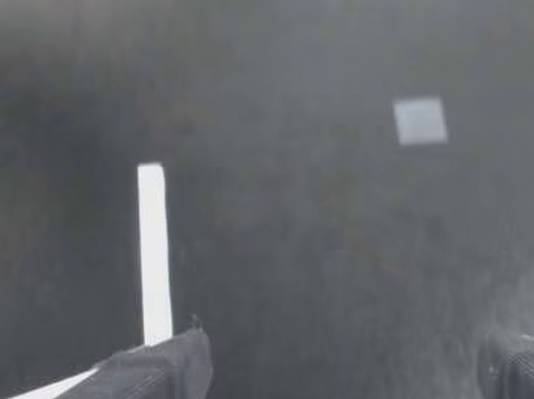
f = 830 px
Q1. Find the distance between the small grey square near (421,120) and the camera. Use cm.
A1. 32.2 cm

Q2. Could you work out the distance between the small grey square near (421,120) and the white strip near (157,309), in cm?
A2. 12.3 cm

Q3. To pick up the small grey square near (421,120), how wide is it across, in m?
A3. 0.019 m

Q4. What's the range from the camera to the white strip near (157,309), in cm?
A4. 29.4 cm

